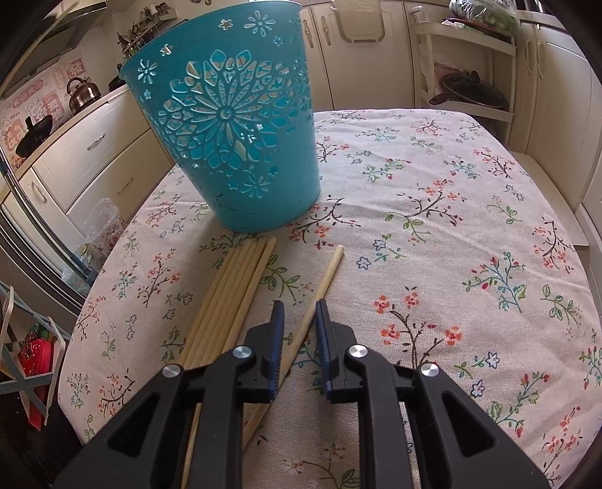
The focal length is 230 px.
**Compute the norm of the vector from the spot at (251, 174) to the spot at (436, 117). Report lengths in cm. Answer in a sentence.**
From the spot at (251, 174) to the spot at (436, 117) it is 29.9 cm.

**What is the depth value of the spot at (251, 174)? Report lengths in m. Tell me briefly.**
The spot at (251, 174) sits 0.142 m from the camera.

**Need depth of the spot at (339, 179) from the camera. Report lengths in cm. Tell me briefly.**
The spot at (339, 179) sits 20.7 cm from the camera.

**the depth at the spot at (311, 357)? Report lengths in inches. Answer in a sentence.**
Along the camera's viewing axis, the spot at (311, 357) is 4.5 in out.

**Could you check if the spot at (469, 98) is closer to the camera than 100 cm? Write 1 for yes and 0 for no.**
1

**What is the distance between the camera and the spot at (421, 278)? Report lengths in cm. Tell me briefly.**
The spot at (421, 278) sits 12.8 cm from the camera.

